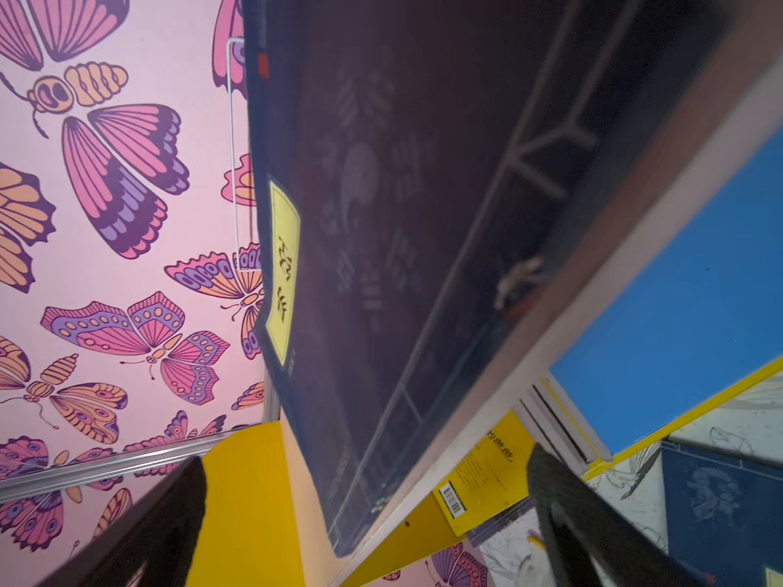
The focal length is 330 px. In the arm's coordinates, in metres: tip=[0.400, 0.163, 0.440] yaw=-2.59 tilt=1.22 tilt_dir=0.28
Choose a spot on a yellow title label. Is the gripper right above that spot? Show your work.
Yellow title label: pixel (285, 218)
Spot straight below the gripper: (421, 460)
Offset right in the image ≈ -0.066 m
Offset up in the image ≈ 0.066 m
Image right, in the arm's axes = (cos(yaw), sin(yaw)) = (cos(-2.59), sin(-2.59)) = (-0.852, -0.524)
Image up, in the arm's axes = (-sin(yaw), cos(yaw)) = (0.524, -0.852)
Move = offset right × image right + offset up × image up = -0.066 × (-0.852, -0.524) + 0.066 × (0.524, -0.852) = (0.091, -0.022) m
New position = tip + move = (0.400, 0.163) + (0.091, -0.022) = (0.491, 0.141) m
Length of the move = √(0.091² + (-0.022)²) = 0.094 m
Lined up (within 0.02 m)? 0.094 ≥ 0.02, so no
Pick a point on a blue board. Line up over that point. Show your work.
Blue board: pixel (742, 288)
Spot straight below the gripper: (421, 460)
Offset right in the image ≈ -0.039 m, after correcting for the viewing angle (in raw pixels, the point is right of the landing spot)
Offset up in the image ≈ 0.023 m
Image right, in the arm's axes = (cos(yaw), sin(yaw)) = (cos(-2.59), sin(-2.59)) = (-0.852, -0.524)
Image up, in the arm's axes = (-sin(yaw), cos(yaw)) = (0.524, -0.852)
Move = offset right × image right + offset up × image up = -0.039 × (-0.852, -0.524) + 0.023 × (0.524, -0.852) = (0.045, 0.001) m
New position = tip + move = (0.400, 0.163) + (0.045, 0.001) = (0.445, 0.164) m
Length of the move = √(0.045² + 0.001²) = 0.045 m
Lined up already (within 0.02 m)? 0.045 ≥ 0.02, so no
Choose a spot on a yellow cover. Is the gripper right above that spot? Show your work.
Yellow cover: pixel (488, 482)
Spot straight below the gripper: (421, 460)
Offset right in the image ≈ -0.170 m, after correcting for the viewing angle (in raw pixels, the point is right of the landing spot)
Offset up in the image ≈ -0.202 m
Image right, in the arm's axes = (cos(yaw), sin(yaw)) = (cos(-2.59), sin(-2.59)) = (-0.852, -0.524)
Image up, in the arm's axes = (-sin(yaw), cos(yaw)) = (0.524, -0.852)
Move = offset right × image right + offset up × image up = -0.170 × (-0.852, -0.524) + (-0.202) × (0.524, -0.852) = (0.039, 0.261) m
New position = tip + move = (0.400, 0.163) + (0.039, 0.261) = (0.439, 0.424) m
Length of the move = √(0.039² + 0.261²) = 0.264 m
Lined up (within 0.02 m)? 0.264 ≥ 0.02, so no
